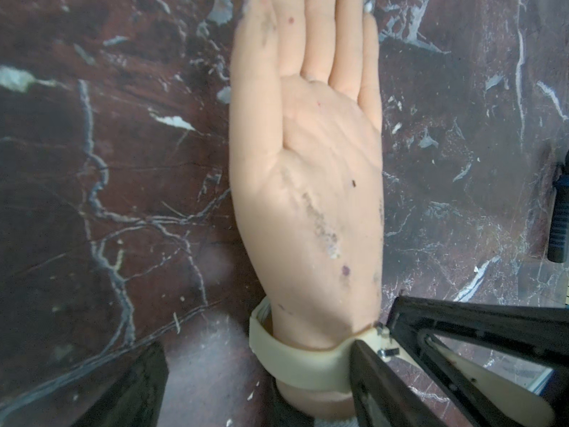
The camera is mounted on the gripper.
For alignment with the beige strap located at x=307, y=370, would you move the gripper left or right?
I'd say right.
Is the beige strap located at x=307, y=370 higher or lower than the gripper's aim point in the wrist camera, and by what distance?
Offset is 0.2 cm down.
